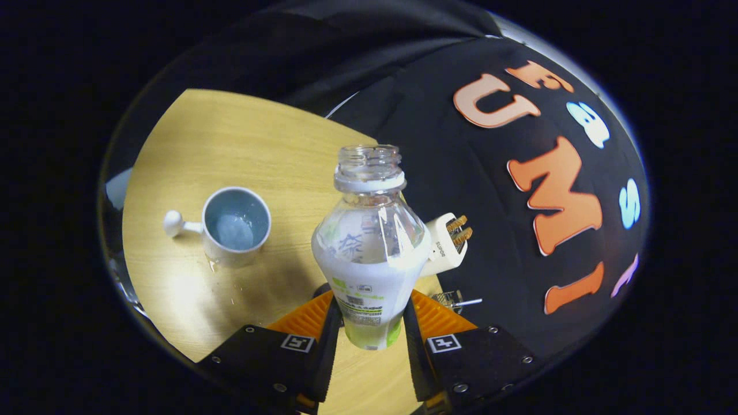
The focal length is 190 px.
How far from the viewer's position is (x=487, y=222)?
0.51 metres

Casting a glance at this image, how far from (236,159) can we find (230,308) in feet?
0.88

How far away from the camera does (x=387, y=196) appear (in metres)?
0.08

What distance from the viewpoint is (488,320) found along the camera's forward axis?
47.2 centimetres

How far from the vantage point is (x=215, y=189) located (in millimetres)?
205

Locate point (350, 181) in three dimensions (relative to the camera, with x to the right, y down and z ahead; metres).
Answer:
(-0.010, -0.016, 0.076)

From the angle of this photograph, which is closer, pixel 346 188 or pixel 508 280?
pixel 346 188

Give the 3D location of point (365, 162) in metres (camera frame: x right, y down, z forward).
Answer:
(-0.004, -0.025, 0.075)

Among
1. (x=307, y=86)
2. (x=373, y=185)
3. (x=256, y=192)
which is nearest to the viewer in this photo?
(x=373, y=185)

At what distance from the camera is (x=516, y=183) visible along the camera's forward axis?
446mm

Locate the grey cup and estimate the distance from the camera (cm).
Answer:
(235, 226), 20.8 cm

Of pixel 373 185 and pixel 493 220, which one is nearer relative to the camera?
pixel 373 185

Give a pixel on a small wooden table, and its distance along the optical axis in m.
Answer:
[243,144], 0.266 m

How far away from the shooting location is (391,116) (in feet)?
2.44

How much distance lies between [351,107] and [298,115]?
1.591 feet

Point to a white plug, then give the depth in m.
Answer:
(446, 245), 0.338 m

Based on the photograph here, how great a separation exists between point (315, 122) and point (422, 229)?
1.758 feet

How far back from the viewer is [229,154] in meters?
0.24

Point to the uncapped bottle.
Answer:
(369,253)

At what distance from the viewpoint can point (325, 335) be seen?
79 mm

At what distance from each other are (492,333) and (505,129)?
0.67 m
